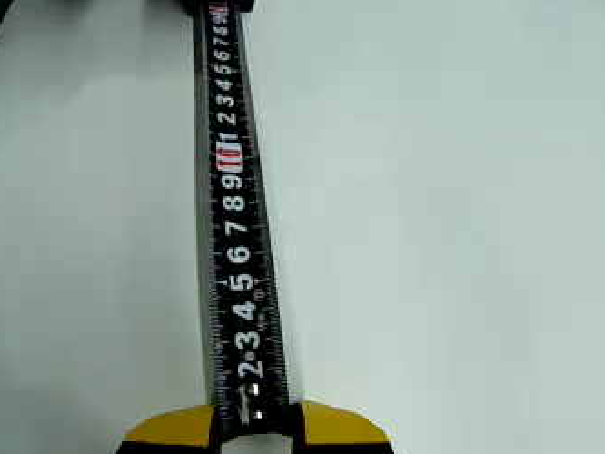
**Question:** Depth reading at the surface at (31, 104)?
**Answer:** Approximately 0.156 m.

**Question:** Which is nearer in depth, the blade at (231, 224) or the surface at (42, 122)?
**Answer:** The blade at (231, 224).

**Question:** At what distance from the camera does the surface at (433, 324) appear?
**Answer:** Approximately 0.145 m.

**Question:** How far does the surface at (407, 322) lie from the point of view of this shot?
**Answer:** Approximately 0.144 m.

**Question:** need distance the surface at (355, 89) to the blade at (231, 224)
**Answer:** Approximately 0.094 m.

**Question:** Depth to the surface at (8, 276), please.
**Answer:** Approximately 0.128 m.

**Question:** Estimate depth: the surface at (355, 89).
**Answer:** Approximately 0.176 m.

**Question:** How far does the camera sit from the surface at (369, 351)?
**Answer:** Approximately 0.139 m.

